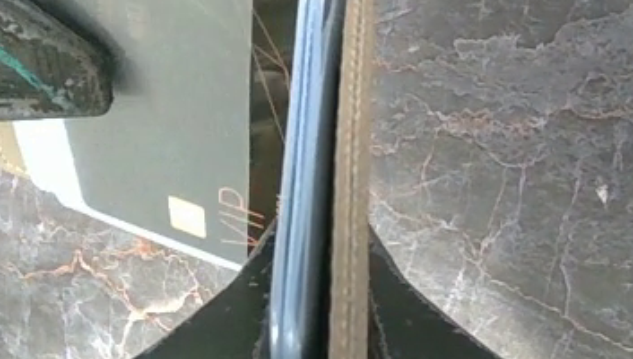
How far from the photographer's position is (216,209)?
158 millimetres

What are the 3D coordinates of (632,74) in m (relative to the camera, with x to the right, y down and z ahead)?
(0.077, -0.026, 0.187)

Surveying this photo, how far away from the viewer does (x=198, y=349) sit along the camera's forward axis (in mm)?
87

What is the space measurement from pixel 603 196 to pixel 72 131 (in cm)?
12.5

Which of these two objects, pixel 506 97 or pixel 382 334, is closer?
pixel 382 334

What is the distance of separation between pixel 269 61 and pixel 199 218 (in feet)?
0.165

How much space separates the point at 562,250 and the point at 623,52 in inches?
2.02

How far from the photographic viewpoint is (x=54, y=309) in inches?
13.48

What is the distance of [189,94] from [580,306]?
111 mm

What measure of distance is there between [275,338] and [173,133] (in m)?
0.071

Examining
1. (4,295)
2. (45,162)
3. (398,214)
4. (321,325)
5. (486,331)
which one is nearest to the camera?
(321,325)

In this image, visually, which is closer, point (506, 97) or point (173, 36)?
point (173, 36)

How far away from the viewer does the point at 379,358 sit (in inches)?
3.25

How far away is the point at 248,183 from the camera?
148mm

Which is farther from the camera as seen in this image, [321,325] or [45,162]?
[45,162]

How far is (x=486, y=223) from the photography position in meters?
0.208

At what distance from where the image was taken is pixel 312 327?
8.4 centimetres

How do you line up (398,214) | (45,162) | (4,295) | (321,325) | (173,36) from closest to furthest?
(321,325), (173,36), (45,162), (398,214), (4,295)

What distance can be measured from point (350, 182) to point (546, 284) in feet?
0.399

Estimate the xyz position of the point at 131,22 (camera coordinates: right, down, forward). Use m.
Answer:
(-0.031, -0.027, 0.132)

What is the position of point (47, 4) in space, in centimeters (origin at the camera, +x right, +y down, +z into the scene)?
(-4.8, -3.1, 13.8)

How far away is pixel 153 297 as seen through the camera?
299 millimetres

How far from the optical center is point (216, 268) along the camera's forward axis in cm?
27.7
